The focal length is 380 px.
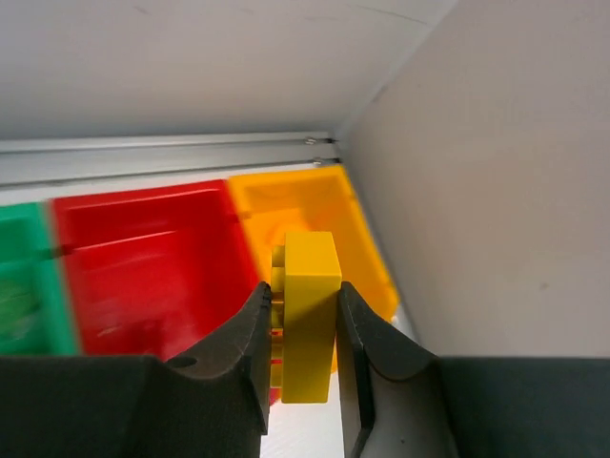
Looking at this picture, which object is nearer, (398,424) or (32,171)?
(398,424)

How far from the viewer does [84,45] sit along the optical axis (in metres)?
0.271

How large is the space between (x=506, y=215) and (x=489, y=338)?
5.43 inches

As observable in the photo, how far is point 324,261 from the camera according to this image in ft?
0.416

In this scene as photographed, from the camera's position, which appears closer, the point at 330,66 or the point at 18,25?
the point at 18,25

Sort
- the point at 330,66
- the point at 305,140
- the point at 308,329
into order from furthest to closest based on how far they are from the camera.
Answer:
the point at 305,140
the point at 330,66
the point at 308,329

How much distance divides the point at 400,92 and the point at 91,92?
323mm

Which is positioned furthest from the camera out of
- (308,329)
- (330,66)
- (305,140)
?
(305,140)

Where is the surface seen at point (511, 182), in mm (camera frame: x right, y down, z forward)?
(192, -47, 355)

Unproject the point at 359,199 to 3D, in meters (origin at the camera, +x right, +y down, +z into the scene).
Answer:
(0.071, -0.045, 0.531)

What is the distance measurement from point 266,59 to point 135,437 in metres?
0.369

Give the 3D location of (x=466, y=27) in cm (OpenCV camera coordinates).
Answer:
(15.3, -19.9, 36.1)

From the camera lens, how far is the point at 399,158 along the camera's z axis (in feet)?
1.518

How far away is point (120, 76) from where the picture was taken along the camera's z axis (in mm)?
311

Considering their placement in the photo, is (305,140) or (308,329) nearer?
(308,329)

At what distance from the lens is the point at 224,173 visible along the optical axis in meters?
0.400

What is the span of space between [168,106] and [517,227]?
1.178ft

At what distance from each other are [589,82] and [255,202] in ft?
0.946

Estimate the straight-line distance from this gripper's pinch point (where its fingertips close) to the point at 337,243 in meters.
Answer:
0.233

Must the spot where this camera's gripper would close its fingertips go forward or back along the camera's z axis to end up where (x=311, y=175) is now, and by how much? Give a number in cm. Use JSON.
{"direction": "forward", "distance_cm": 19.4}

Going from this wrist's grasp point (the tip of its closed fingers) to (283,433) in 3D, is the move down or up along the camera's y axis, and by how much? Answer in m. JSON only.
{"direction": "down", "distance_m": 0.154}

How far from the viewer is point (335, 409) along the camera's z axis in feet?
1.178

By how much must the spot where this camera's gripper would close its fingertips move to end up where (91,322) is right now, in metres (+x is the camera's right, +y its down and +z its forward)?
(-0.126, 0.030, 0.069)

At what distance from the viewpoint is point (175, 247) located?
33.2 centimetres

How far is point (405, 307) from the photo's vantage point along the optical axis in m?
0.485

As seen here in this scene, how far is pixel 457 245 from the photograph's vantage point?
1.365 ft

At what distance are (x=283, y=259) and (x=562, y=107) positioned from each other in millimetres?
299
